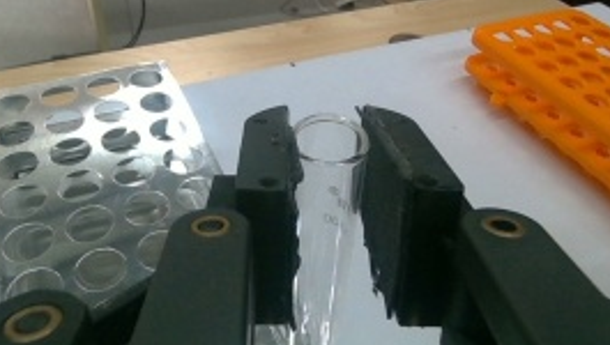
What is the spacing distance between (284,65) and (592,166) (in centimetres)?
24.2

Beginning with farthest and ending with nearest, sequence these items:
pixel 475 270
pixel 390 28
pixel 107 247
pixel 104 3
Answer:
1. pixel 104 3
2. pixel 390 28
3. pixel 107 247
4. pixel 475 270

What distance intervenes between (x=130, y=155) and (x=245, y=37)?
0.951 ft

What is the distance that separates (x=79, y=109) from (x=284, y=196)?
0.21 metres

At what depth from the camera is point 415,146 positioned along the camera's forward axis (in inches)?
3.67

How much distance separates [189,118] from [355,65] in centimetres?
22.1

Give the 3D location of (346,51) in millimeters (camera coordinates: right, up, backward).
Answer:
(40, 120, -492)

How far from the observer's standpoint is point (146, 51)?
1.503 feet

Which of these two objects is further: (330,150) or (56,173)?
(56,173)

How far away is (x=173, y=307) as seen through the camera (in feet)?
0.19

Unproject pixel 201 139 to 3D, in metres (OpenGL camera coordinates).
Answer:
(-0.052, 0.017, -0.245)

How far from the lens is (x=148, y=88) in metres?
0.27

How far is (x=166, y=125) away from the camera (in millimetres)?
249

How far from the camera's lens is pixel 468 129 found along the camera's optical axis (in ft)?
1.28

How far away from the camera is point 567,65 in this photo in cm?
38.0

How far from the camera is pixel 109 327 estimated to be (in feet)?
0.23

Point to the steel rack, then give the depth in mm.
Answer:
[90,178], 217 mm

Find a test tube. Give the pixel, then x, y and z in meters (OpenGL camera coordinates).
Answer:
(323, 212), at (0.004, -0.008, -0.106)

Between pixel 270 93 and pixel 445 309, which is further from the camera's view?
pixel 270 93
